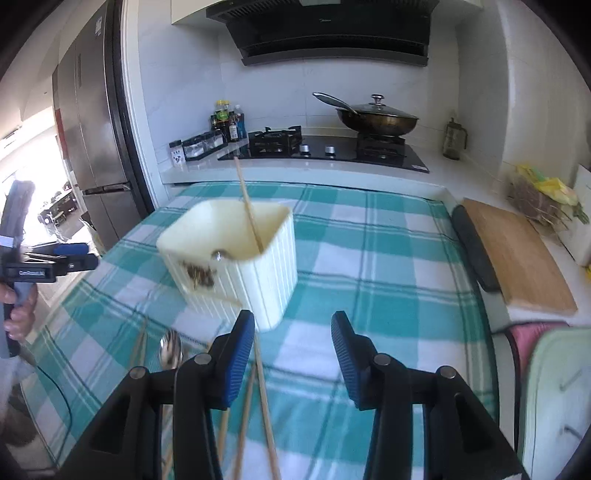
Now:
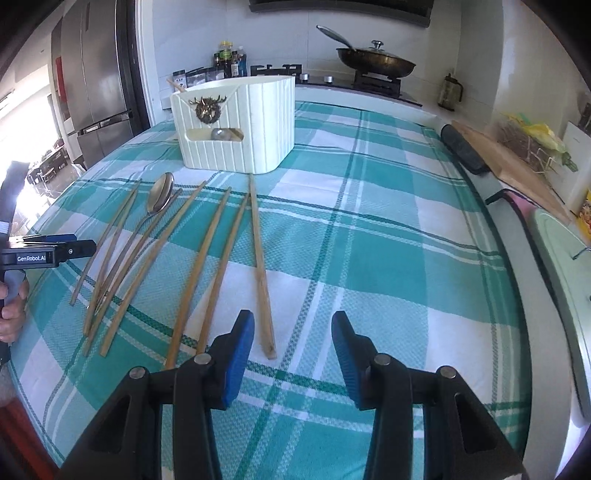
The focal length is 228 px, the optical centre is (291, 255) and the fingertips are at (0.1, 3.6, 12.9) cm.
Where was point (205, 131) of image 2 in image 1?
[202, 290]
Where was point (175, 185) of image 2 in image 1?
[182, 338]
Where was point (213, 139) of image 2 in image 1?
[212, 297]
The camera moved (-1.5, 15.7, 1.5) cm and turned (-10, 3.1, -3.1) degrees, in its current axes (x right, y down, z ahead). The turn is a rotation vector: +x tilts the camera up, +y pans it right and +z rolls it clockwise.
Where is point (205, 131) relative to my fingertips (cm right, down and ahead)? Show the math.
Match in image 1: (202, 290)
Lens distortion: too large to triangulate
Depth ≈ 25.6 cm
Right of the camera ≈ -11.5 cm
Down from the camera ≈ -16.6 cm
From the fingertips = (right, down, depth) - fingertips = (-11.5, -16.6, 25.6) - (0.1, 3.6, 12.9) = (-11.6, -20.2, 12.7) cm
Between the fingers? no
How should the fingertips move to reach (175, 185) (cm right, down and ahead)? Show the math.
Match in image 1: (182, 338)
Lens distortion: too large to triangulate
Depth ≈ 28.2 cm
Right of the camera ≈ -16.5 cm
Down from the camera ≈ -9.9 cm
From the fingertips = (right, down, depth) - fingertips = (-16.5, -9.9, 28.2) - (0.1, 3.6, 12.9) = (-16.6, -13.5, 15.3) cm
Between the fingers? no
